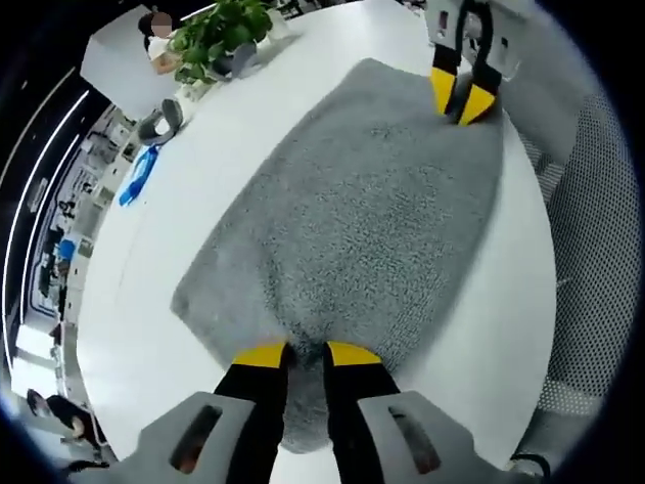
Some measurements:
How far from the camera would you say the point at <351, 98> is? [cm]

19.0cm.

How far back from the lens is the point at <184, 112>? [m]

0.537m.

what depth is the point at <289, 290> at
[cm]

13.3cm.

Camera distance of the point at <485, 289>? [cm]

10.4cm.

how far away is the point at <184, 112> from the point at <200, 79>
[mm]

156mm.

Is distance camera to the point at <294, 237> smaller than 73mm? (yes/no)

No.

